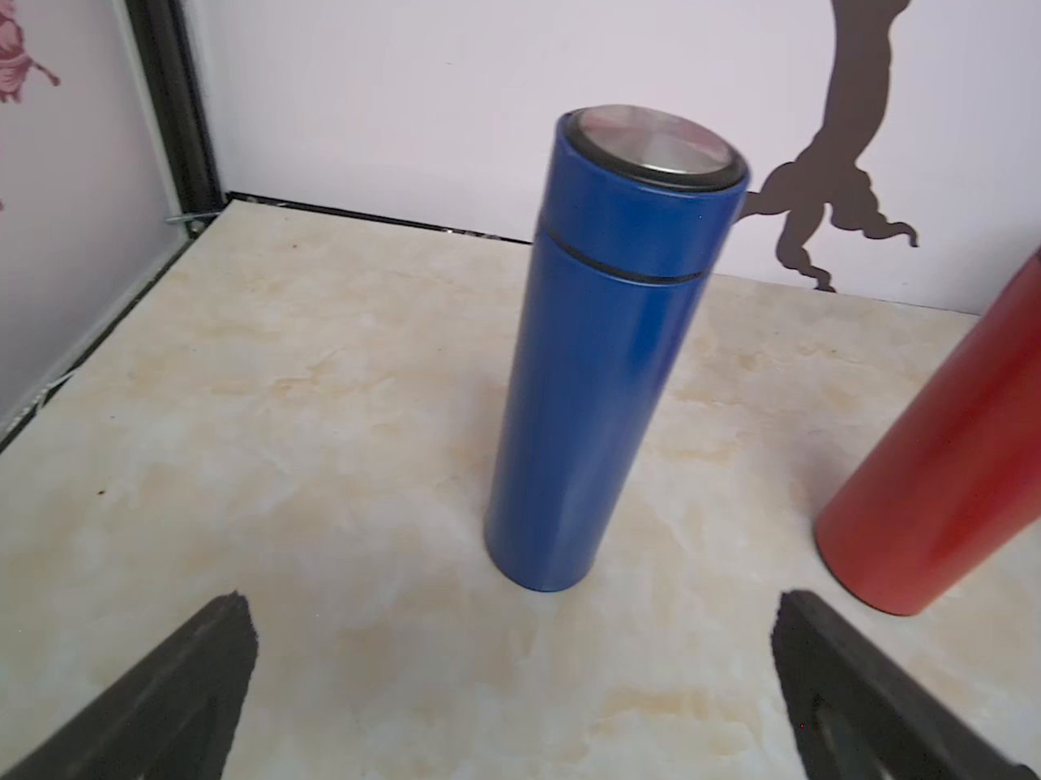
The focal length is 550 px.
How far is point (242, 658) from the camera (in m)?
0.089
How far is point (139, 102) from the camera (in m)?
0.459
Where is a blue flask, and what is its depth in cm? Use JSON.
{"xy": [644, 191], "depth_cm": 15.2}
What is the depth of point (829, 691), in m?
0.078
